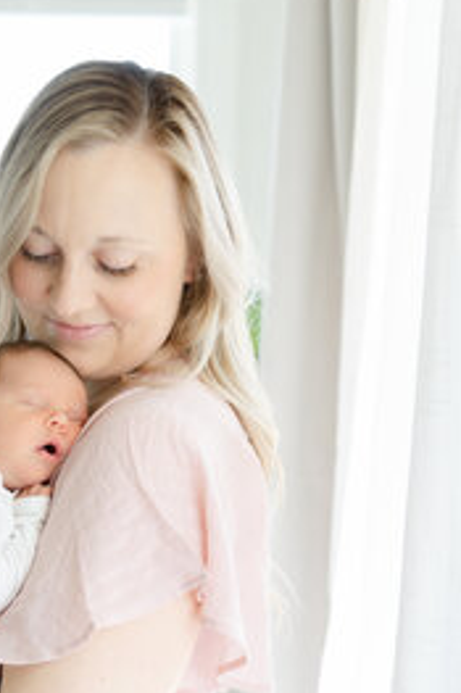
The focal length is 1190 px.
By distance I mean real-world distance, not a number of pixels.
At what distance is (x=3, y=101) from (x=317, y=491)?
5.90 feet

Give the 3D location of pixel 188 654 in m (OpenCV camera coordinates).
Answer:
(-0.03, 0.24, 0.91)

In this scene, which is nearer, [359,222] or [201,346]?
[201,346]

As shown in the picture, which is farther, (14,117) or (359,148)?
(14,117)

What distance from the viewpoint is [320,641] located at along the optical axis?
195 cm

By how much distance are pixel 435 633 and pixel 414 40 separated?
65 centimetres

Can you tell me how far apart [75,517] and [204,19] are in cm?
254

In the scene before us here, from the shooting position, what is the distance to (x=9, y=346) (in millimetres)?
1085

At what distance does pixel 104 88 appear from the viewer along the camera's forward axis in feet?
3.33

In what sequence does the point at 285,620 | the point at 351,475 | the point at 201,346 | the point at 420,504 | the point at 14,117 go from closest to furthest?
the point at 420,504 → the point at 201,346 → the point at 351,475 → the point at 285,620 → the point at 14,117

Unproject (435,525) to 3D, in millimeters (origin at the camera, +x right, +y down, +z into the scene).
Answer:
(153, 133, 884)

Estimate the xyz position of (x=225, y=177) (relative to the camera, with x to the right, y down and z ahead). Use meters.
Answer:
(-0.01, -0.15, 1.08)

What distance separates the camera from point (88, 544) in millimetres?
871

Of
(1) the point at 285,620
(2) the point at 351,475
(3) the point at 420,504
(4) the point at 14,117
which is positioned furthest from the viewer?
(4) the point at 14,117

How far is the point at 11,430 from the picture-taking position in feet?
3.36

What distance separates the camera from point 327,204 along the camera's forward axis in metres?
2.00

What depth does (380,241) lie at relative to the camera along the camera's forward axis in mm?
1521

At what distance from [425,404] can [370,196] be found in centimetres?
80

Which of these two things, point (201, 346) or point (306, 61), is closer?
point (201, 346)

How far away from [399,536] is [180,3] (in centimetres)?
231

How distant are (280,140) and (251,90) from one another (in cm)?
125

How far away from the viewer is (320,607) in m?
1.97

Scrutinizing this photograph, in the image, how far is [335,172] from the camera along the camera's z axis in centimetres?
200
